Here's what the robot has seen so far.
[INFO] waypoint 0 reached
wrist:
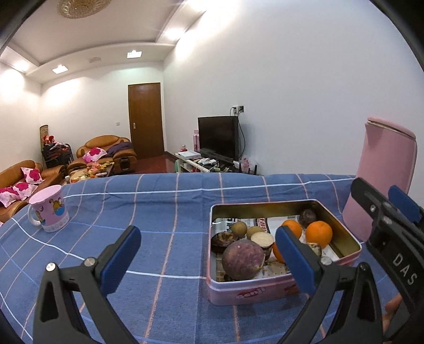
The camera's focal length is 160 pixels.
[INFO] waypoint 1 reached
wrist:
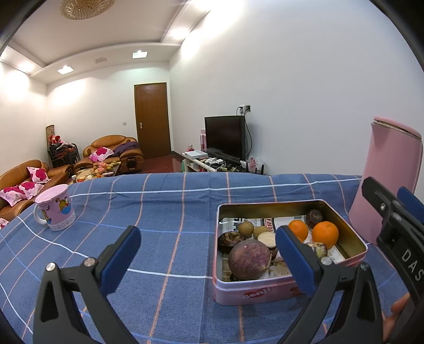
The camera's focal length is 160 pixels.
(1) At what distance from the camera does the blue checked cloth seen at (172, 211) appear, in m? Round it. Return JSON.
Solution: {"result_m": 0.30}
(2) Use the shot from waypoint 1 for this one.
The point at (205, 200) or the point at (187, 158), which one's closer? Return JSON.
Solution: {"result": "point at (205, 200)"}
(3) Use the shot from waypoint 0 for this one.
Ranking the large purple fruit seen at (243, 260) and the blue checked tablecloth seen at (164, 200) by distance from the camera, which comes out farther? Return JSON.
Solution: {"result": "blue checked tablecloth"}
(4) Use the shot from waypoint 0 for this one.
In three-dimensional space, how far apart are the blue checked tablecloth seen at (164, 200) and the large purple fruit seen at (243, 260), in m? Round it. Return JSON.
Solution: {"result_m": 0.20}
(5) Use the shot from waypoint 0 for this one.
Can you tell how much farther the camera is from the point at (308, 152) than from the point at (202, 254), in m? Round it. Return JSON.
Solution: {"result_m": 0.78}
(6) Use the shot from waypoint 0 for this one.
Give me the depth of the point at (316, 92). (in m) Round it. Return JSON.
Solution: {"result_m": 0.80}
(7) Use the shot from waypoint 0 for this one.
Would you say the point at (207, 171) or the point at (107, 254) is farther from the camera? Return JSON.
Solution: {"result": "point at (207, 171)"}
